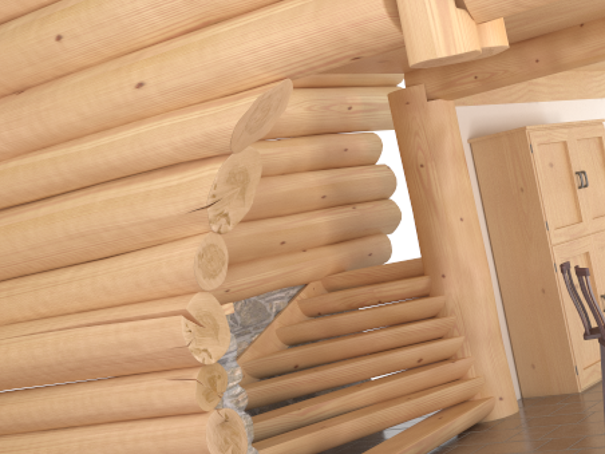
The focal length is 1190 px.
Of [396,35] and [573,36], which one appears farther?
[573,36]

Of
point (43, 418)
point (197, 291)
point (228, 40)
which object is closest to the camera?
point (228, 40)

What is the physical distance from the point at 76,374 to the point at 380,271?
336cm

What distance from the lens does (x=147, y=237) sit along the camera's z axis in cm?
769

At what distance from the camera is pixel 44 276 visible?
8322 millimetres

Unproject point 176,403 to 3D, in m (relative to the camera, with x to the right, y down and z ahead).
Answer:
(-0.79, 1.11, 7.50)

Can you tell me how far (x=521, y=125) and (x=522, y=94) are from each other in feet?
1.14

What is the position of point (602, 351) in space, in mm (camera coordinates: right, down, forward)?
(1932, 801, 7531)

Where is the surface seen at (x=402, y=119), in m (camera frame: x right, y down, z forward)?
(0.85, -0.91, 10.10)

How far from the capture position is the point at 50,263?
8.24m

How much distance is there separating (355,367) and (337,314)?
2.93 feet

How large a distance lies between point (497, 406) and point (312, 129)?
3.03 metres

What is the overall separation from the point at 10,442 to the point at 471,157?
4746mm

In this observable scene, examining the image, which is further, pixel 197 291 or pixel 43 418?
pixel 43 418

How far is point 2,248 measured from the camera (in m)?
8.35

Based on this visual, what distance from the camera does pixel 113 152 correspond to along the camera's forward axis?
7611mm

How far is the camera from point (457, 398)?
972 cm

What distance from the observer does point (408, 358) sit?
9.81 metres

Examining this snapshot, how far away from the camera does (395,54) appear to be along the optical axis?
29.1 ft

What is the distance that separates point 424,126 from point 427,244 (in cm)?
100

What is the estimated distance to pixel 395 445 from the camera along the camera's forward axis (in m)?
8.72

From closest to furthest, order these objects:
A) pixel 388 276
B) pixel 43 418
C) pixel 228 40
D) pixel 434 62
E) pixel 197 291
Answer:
pixel 434 62 < pixel 228 40 < pixel 197 291 < pixel 43 418 < pixel 388 276

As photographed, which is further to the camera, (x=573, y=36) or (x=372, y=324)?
(x=372, y=324)
